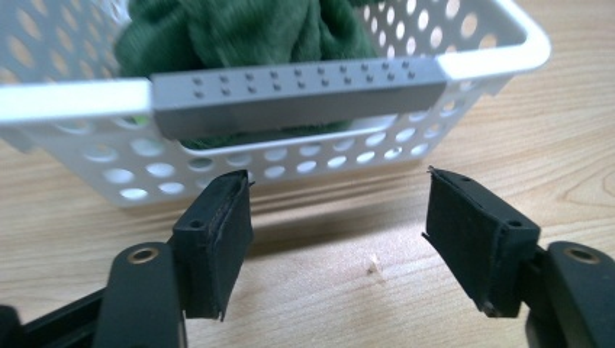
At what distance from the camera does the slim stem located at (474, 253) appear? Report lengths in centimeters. This image doesn't seem to have a slim stem in it.
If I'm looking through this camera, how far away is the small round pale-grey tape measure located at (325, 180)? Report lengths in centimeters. I can't spot any small round pale-grey tape measure.
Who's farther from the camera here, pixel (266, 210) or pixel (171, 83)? Pixel (266, 210)
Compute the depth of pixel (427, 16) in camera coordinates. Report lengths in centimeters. 15.3 centimeters
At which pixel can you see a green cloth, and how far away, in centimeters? (240, 32), 10.0 centimeters
